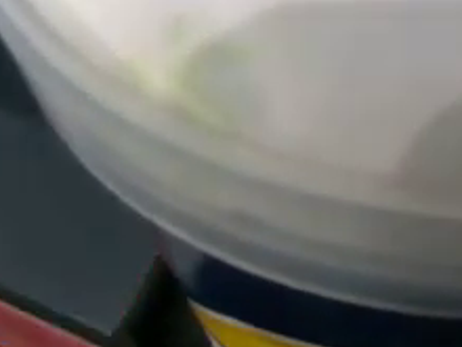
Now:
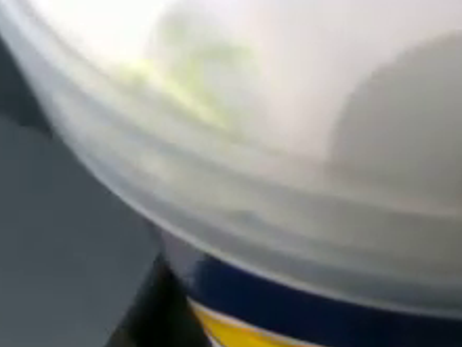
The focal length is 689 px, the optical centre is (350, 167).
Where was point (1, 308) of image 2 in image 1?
[68, 274]
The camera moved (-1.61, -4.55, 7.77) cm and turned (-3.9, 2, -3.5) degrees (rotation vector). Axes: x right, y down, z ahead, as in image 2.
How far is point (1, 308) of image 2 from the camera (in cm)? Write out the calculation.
Same point in image 1: (68, 274)
Lens distortion: small
Corrected for the turn = (68, 274) rotated by (3.9, -2, 3.5) degrees = (37, 209)
Disparity in y = 209 - 308 = -99 px
Pixels from centre = 209 - 167 = 42 px
Depth = (focal length * move down - pixels from centre * move ahead) / disparity = (689 * (-4.55) - 42 * 7.77) / (-99) = (-3134.95 - 326.34) / (-99) = -3461.29 / (-99) = 35.0 cm
